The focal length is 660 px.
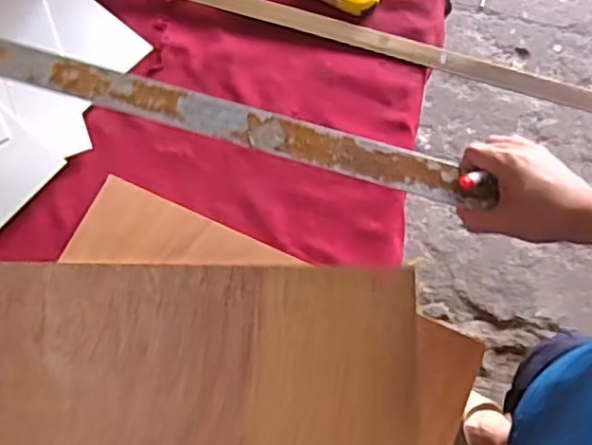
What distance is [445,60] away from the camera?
2.252ft

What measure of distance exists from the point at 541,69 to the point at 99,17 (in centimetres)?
115.0

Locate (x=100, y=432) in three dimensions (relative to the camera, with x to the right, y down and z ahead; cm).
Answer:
(-16.6, 17.7, 60.1)

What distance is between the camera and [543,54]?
1529 millimetres

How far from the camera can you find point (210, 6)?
71.3cm

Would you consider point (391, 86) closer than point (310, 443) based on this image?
No

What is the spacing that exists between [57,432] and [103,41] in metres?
0.393

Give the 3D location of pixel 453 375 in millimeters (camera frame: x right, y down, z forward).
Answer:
(140, 134, 598)

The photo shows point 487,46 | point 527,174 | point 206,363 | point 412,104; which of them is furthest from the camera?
point 487,46

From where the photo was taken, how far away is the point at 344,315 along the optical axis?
0.612m

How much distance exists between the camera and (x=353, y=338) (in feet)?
1.995

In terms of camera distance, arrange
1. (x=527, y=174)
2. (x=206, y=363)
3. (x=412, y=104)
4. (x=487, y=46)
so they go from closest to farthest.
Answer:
(x=527, y=174)
(x=206, y=363)
(x=412, y=104)
(x=487, y=46)

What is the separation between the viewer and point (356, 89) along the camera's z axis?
2.218 feet

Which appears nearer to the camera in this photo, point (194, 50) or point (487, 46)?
point (194, 50)

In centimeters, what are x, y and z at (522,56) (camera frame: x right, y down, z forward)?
(54.4, -39.8, 152.8)

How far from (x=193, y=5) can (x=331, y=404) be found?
43.8cm

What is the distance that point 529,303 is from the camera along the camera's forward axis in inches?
54.31

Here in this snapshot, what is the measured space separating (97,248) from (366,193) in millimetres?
263

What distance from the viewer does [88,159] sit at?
67.5 cm

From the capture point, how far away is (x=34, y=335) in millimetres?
629

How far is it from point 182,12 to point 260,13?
0.288 feet

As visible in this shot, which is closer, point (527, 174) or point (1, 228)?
point (527, 174)

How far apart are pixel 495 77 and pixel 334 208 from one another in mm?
221
